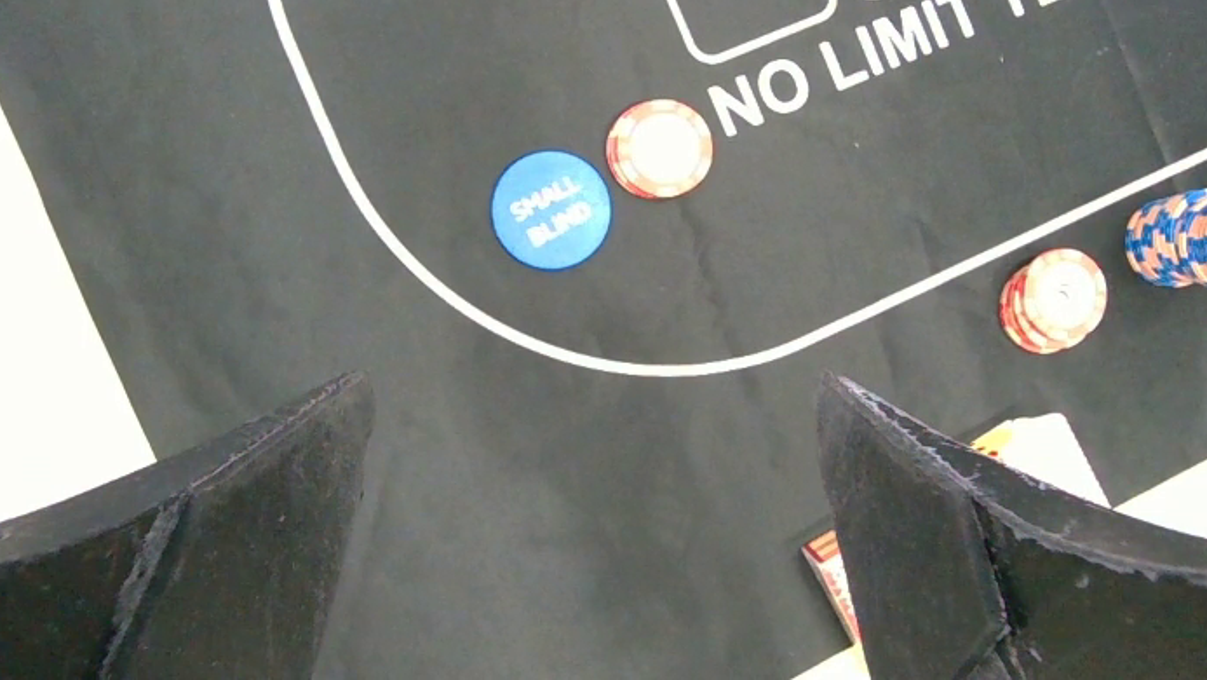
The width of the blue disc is 1.9 inches.
